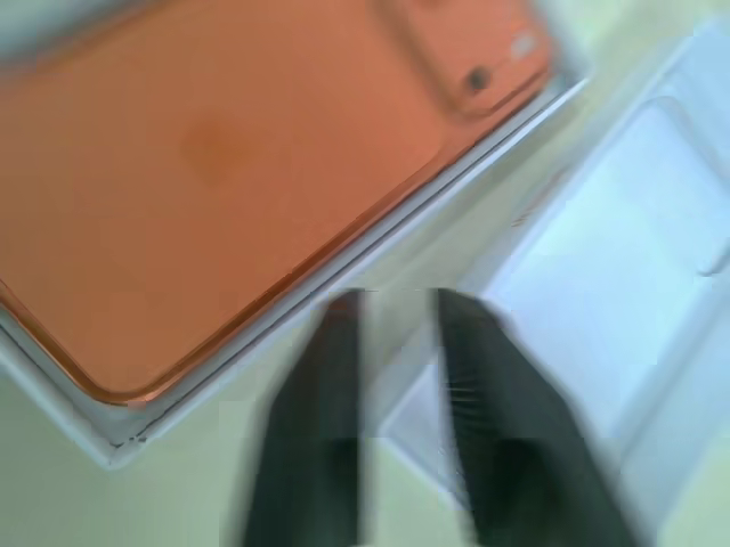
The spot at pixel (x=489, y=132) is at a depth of 15 cm.
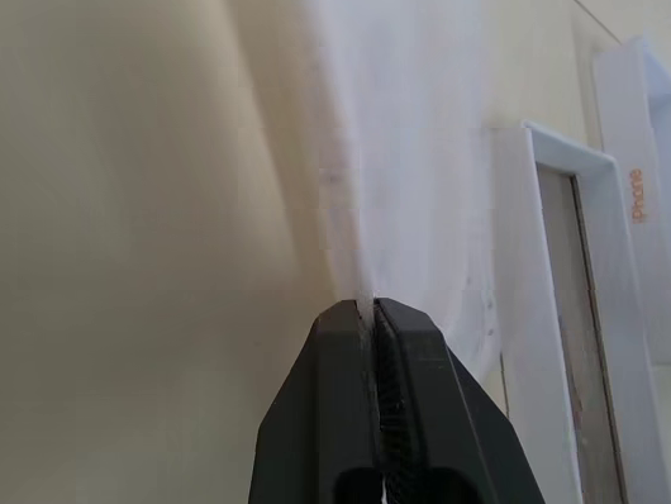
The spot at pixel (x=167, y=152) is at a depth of 10 cm.
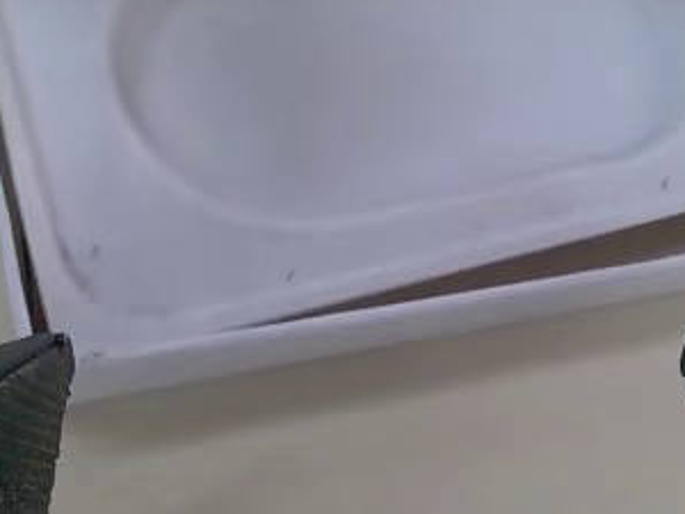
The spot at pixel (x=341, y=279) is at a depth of 15 cm.
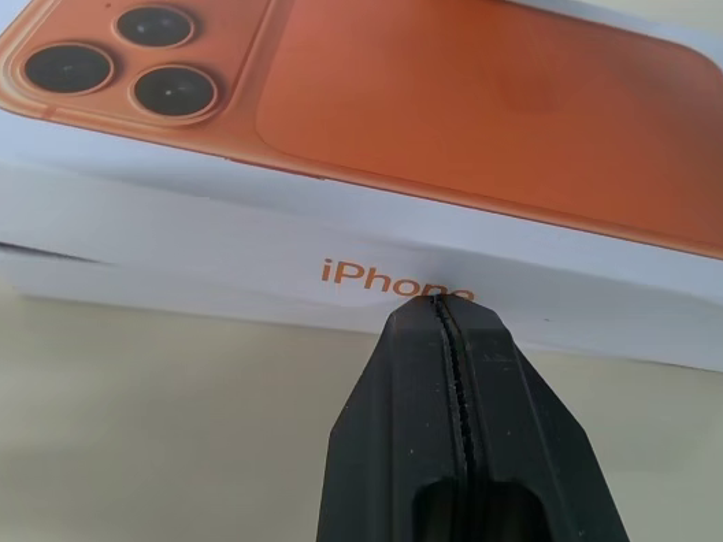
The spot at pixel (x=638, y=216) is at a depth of 10 cm.
